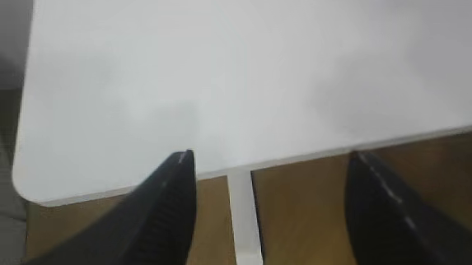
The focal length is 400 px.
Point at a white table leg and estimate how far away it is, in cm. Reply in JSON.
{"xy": [245, 222], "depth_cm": 100.1}
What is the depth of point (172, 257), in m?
0.095
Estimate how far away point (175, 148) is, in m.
0.329
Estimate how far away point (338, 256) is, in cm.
102.3
